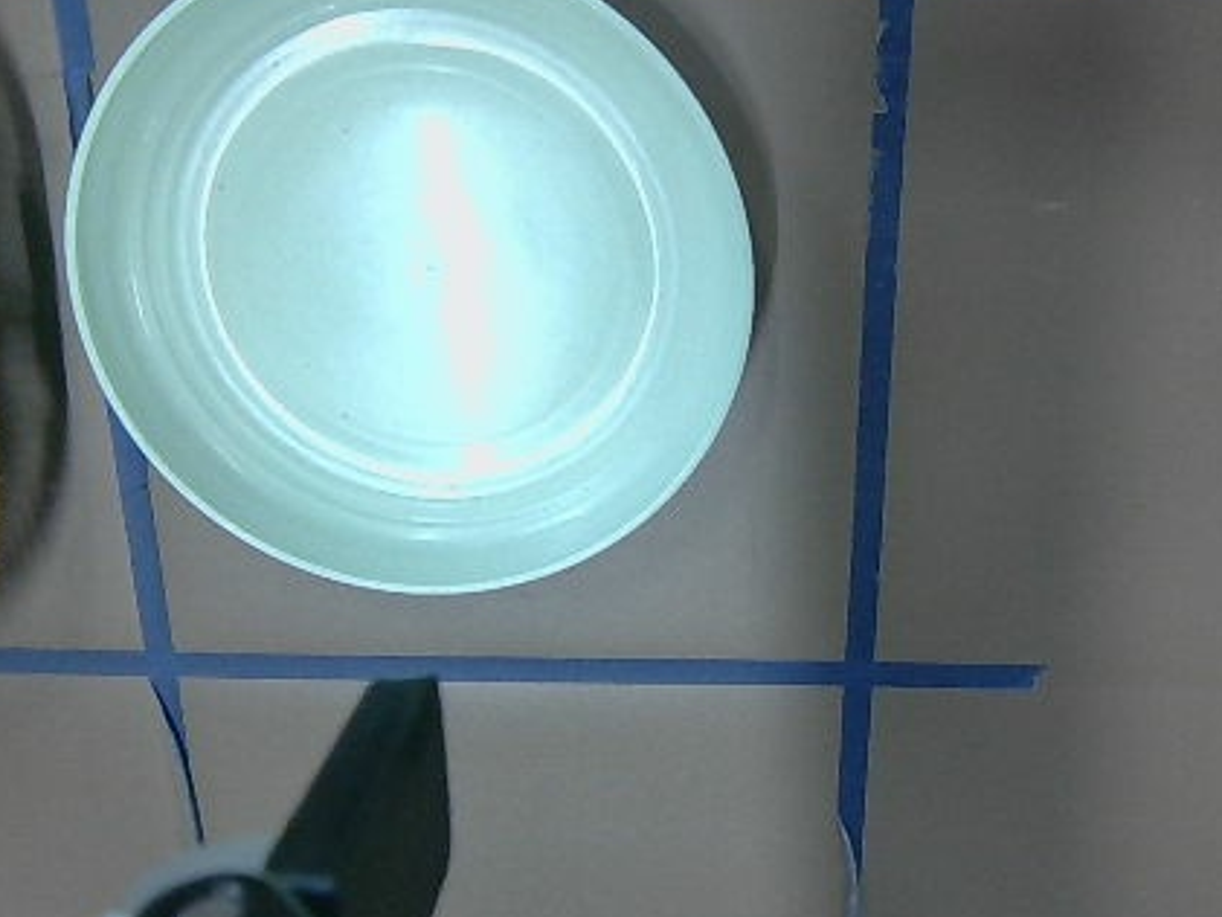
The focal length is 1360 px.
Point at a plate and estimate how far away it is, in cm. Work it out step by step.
Pixel: (410, 221)
Endpoints: (68, 261), (750, 261)
Size in the image = 750 − 68 = 682 px
Actual size ≈ 19.6 cm
Distance from the camera = focal length × actual size / size in the image = 1360 × 19.6 / 682 = 39.1 cm
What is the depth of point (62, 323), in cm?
42.0
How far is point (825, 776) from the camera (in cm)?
47.7
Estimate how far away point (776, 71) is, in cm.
39.4
